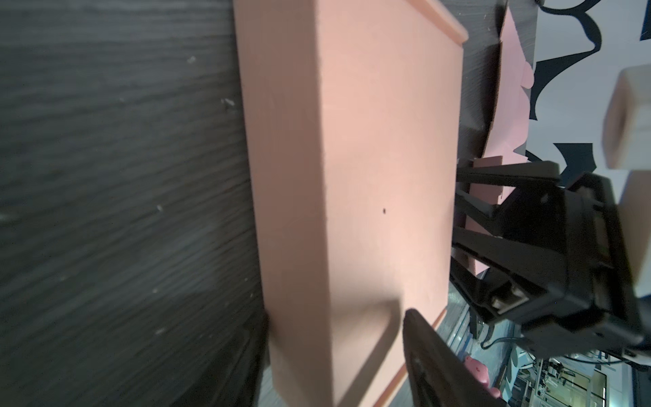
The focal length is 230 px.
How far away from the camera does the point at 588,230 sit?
0.404 feet

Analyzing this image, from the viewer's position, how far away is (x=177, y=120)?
7.2 cm

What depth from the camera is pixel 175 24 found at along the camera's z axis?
0.226ft

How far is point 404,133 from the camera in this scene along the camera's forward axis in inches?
3.47

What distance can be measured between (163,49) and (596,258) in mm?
201

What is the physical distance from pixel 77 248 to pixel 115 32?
0.055m

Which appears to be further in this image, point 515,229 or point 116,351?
point 515,229

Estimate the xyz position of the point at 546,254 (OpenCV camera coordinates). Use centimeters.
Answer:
(10.9, 2.9, 11.7)

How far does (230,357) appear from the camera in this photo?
7.0 cm

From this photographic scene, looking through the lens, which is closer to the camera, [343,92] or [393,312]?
[343,92]

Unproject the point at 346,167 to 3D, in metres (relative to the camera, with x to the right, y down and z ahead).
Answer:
(0.004, -0.007, 0.067)

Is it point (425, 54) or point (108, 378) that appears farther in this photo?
point (425, 54)

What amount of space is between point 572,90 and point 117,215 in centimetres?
69.7

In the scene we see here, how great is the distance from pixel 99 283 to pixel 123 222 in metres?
0.017

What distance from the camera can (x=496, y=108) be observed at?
261 mm

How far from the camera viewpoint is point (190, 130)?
75 mm

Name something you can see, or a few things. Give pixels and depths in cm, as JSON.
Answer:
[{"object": "box", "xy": [352, 140], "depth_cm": 6.8}]

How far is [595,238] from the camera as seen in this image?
12.0 centimetres
